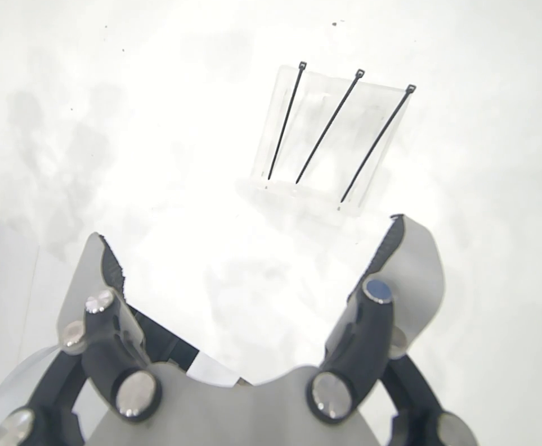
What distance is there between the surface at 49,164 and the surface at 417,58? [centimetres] about 39.5 cm
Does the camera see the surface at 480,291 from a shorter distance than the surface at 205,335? yes
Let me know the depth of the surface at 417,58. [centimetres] about 19.7 cm
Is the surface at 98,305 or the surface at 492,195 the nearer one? the surface at 98,305
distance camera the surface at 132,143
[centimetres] about 25.9 cm
